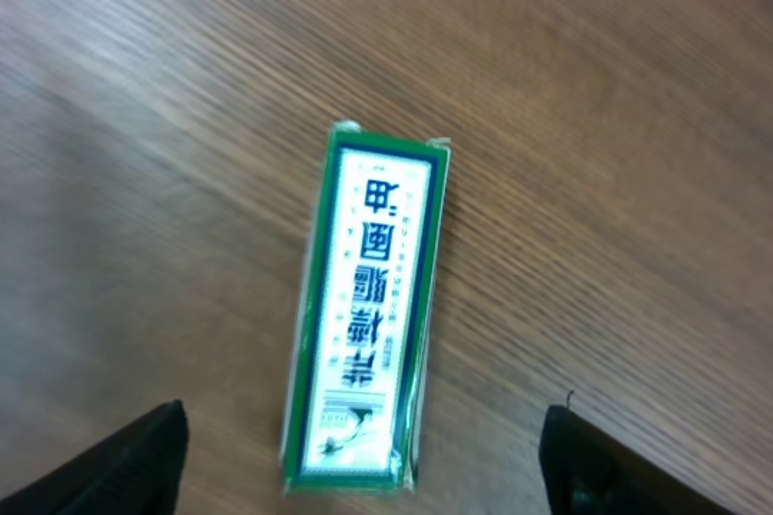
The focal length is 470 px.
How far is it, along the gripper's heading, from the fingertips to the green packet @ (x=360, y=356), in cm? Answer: 2.7 centimetres
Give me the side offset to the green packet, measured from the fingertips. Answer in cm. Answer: 0.1 centimetres to the left
